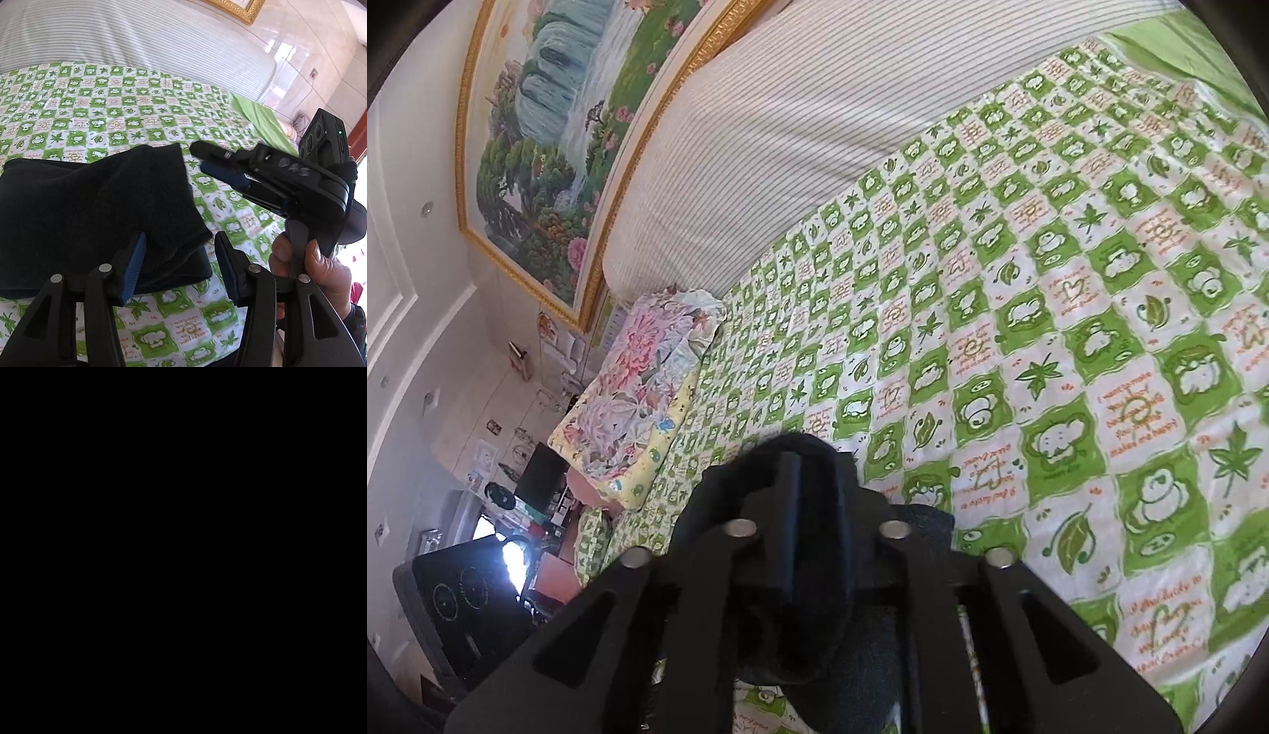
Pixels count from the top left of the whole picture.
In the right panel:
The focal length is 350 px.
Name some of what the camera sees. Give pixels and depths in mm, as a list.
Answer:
- floral pillow (638, 390): 632 mm

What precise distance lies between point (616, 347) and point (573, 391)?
211.6cm

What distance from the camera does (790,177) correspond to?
50.0 cm

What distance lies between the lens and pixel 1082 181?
179 mm

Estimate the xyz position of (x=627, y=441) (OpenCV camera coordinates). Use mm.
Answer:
(-372, 139, 607)

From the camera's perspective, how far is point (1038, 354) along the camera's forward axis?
0.547ft

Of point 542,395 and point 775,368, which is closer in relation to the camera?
point 775,368

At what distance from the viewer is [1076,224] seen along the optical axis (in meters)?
0.176

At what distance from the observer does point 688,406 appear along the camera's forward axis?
676 millimetres

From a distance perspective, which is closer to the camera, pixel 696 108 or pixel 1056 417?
pixel 1056 417

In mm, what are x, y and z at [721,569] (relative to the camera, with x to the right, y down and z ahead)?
(-21, 44, 67)

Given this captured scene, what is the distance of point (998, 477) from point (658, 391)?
25.18 inches

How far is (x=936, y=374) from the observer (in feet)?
0.779

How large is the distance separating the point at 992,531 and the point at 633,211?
81.0 cm

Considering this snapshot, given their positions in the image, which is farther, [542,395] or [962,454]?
[542,395]

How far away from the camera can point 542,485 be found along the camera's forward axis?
2.052 m

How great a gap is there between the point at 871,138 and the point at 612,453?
2.375 ft

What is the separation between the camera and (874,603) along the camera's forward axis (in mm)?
67
